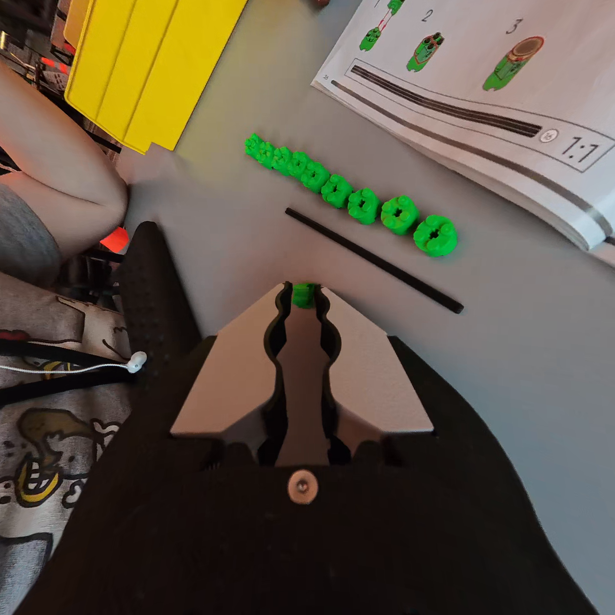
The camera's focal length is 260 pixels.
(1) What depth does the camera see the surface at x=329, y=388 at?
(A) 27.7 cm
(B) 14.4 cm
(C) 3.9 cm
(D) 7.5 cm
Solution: D
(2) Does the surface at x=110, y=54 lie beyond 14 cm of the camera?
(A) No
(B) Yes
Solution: B
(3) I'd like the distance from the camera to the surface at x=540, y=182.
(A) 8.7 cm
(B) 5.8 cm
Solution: A
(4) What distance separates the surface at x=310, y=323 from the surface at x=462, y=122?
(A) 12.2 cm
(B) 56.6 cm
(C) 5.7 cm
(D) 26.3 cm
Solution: A
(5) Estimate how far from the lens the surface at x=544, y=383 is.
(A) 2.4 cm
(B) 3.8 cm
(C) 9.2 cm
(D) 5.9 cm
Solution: C
